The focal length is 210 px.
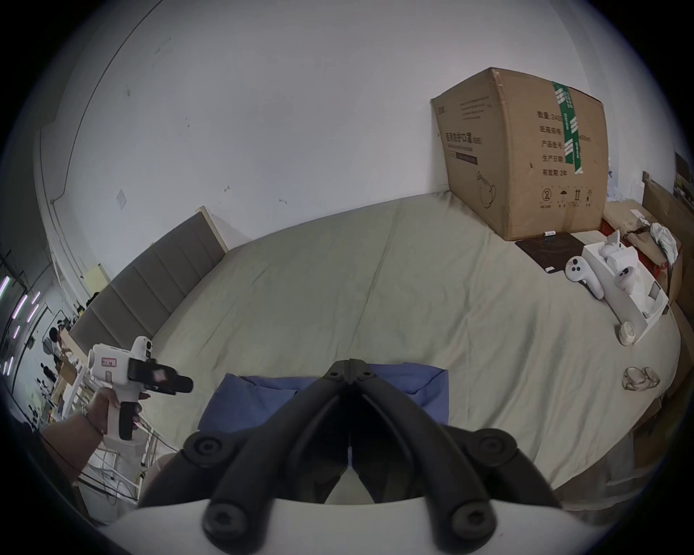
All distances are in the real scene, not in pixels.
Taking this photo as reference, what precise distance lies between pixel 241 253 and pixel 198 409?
0.958 metres

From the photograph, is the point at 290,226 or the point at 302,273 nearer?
the point at 302,273

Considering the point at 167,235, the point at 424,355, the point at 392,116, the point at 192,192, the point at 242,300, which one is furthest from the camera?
the point at 192,192

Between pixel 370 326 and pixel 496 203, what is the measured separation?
53.9 cm

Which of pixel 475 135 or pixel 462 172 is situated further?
pixel 462 172

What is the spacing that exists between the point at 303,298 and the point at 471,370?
0.444 m

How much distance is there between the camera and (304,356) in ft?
1.303

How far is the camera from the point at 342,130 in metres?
0.854

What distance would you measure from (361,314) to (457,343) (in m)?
0.210

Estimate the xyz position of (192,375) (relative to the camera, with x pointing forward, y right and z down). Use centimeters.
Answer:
(42.8, -43.6, 27.6)

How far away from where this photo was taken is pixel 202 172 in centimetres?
100.5

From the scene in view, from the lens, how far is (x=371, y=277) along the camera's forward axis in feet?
1.780

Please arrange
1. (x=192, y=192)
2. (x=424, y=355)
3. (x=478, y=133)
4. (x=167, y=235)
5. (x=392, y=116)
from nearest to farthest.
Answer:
(x=424, y=355)
(x=478, y=133)
(x=392, y=116)
(x=167, y=235)
(x=192, y=192)

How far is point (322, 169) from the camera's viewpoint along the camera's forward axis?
3.238 feet

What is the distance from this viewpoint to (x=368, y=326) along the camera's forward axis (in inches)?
16.29

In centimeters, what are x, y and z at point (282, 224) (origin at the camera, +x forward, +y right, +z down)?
(120.8, -40.1, -33.2)

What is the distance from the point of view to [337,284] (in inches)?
22.10

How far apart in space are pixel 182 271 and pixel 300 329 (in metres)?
0.977

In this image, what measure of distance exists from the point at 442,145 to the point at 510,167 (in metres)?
0.597

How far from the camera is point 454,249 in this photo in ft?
1.736

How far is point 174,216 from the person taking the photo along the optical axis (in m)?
1.215

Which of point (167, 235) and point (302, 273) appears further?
point (167, 235)

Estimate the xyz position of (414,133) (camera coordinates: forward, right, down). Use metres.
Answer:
(0.820, 0.332, -0.716)
